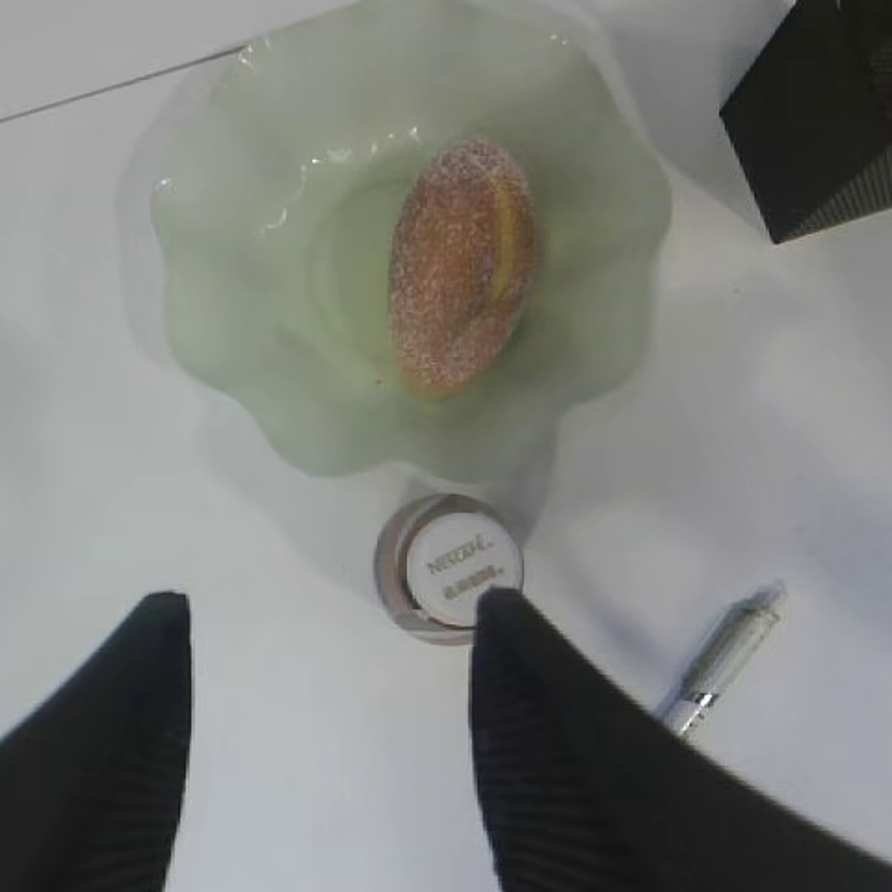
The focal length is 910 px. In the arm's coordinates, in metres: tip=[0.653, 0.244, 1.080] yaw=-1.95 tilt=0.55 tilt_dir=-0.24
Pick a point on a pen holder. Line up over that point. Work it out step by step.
Pen holder: pixel (814, 116)
Where the gripper would land: (373, 602)
Offset right in the image ≈ 0.176 m
Offset up in the image ≈ 0.193 m
Image right, in the arm's axes = (cos(yaw), sin(yaw)) = (cos(-1.95), sin(-1.95)) = (-0.370, -0.929)
Image up, in the arm's axes = (-sin(yaw), cos(yaw)) = (0.929, -0.370)
Move = offset right * image right + offset up * image up = 0.176 * (-0.370, -0.929) + 0.193 * (0.929, -0.370) = (0.114, -0.235) m
New position = tip + move = (0.653, 0.244) + (0.114, -0.235) = (0.767, 0.009) m
Length of the move = sqrt(0.114^2 + (-0.235)^2) = 0.261 m
Lined up already (within 0.02 m)? 0.261 >= 0.02, so no
